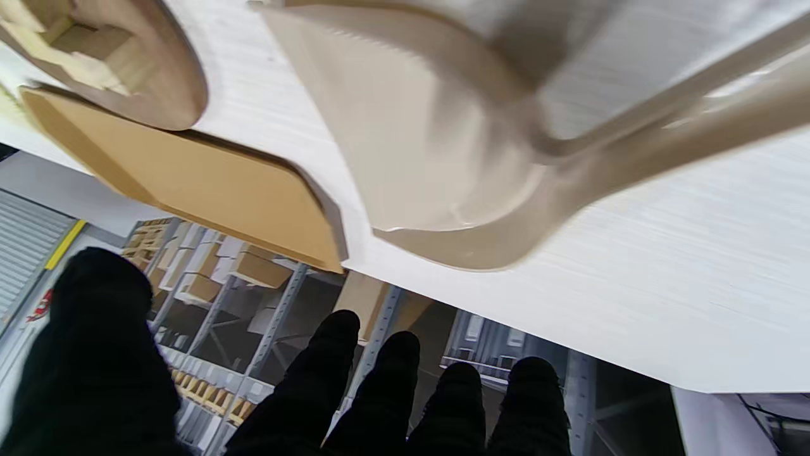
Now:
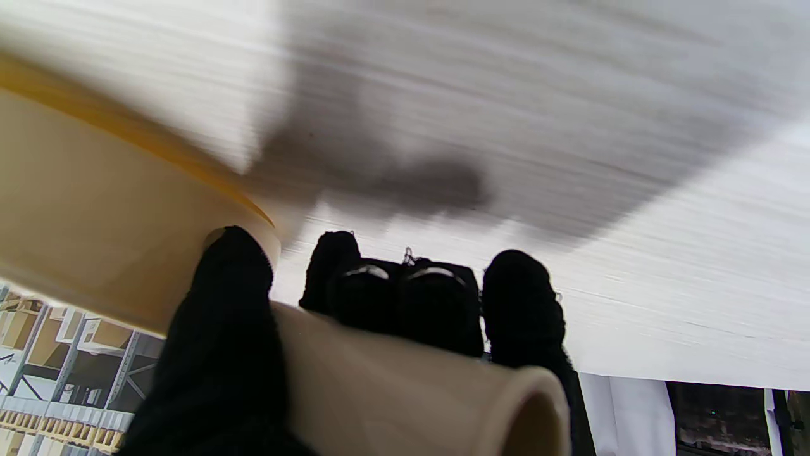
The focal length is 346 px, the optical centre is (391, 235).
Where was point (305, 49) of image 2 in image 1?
out of view
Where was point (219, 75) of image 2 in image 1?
out of view
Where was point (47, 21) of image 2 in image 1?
out of view
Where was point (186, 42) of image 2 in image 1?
out of view
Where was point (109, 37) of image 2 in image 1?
out of view
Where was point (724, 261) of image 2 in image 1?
out of view
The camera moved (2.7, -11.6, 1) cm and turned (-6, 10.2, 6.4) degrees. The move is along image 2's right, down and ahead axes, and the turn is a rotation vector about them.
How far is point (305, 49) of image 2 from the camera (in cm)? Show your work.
Same point in image 1: out of view, so can't triangulate
Estimated depth ≈ 6.6 cm
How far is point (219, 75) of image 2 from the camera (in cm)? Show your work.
Same point in image 1: out of view, so can't triangulate
Estimated depth ≈ 7.8 cm
